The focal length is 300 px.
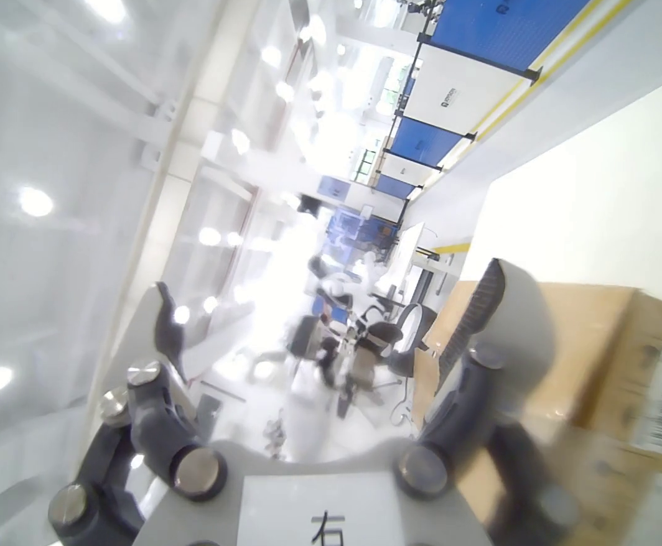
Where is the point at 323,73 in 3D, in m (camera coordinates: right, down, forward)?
(-0.188, -4.394, 6.445)

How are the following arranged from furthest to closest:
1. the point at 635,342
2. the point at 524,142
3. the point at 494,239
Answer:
the point at 524,142 → the point at 494,239 → the point at 635,342

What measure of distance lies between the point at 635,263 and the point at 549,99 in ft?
9.43

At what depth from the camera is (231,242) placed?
693.8cm

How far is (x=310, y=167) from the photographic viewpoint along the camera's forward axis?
6895 millimetres

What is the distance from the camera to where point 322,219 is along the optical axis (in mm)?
6946

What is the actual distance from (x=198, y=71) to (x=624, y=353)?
19.960 ft

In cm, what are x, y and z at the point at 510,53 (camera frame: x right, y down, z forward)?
(161.3, -196.8, 260.0)

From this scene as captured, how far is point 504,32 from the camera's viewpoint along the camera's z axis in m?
2.41

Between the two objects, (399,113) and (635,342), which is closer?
(635,342)

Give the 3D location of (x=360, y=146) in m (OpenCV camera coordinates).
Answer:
(0.634, -2.816, 6.670)

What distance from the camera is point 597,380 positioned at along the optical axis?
192 millimetres

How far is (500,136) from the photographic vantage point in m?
3.21

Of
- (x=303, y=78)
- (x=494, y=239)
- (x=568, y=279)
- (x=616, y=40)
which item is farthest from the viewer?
(x=303, y=78)

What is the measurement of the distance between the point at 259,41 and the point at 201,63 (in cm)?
150.2

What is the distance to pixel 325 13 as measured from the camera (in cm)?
620.4

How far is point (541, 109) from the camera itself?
8.151 ft

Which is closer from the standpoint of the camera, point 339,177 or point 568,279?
point 568,279

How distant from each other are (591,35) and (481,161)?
5.293 ft

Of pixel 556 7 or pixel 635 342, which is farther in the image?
pixel 556 7

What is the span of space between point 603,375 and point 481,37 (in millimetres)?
3371

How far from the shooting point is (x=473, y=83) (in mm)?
3125

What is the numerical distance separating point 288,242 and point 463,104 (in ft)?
15.12
